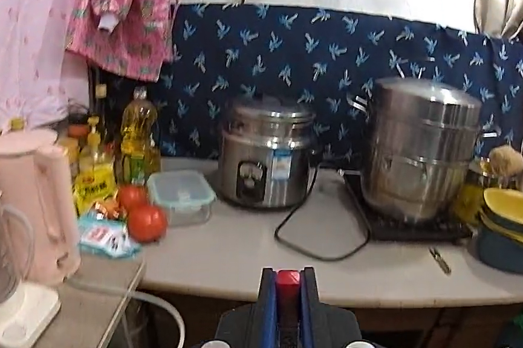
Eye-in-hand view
If a depth map placed the pink kettle at the distance where the rice cooker really is, would the mapped distance for the pink kettle be too high or too low?
Too high
Which direction, right or left in the image, do you nudge the pink kettle to move it farther from the rice cooker?
Left
Towing the rice cooker and the pink kettle away from the lens together, is the pink kettle the trailing one?
Yes
Would a hand coming straight in from the left edge of the frame pass the pink kettle's horizontal position before reaching the rice cooker's?
Yes
Within the frame, could more equal-width items be lined up side by side to the right of the steel steamer pot @ (427,148) than to its left?
No
To centre the steel steamer pot @ (427,148) in the photo, should the steel steamer pot @ (427,148) be slid right or left, as seen from the camera?
Left
